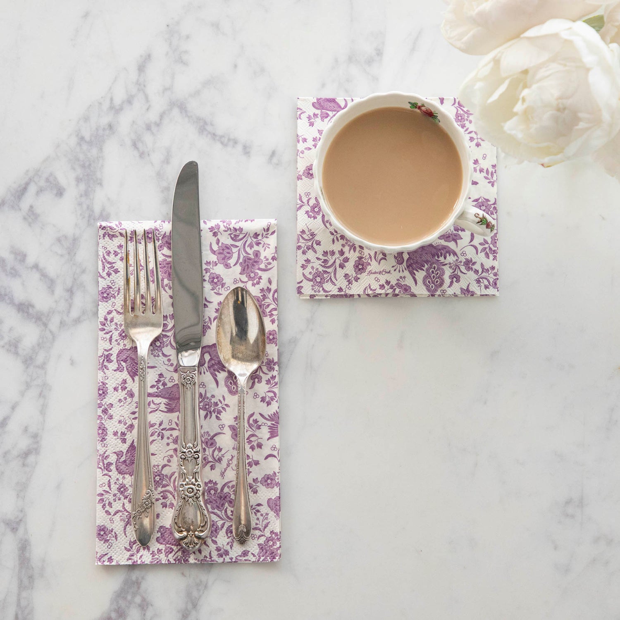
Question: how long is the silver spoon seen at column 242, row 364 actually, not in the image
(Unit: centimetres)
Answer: 16.1 centimetres

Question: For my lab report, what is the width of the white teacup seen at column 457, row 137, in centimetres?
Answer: 9.5 centimetres

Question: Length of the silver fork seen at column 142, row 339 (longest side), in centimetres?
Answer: 19.5 centimetres

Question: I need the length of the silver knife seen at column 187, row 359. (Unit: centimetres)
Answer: 23.9 centimetres

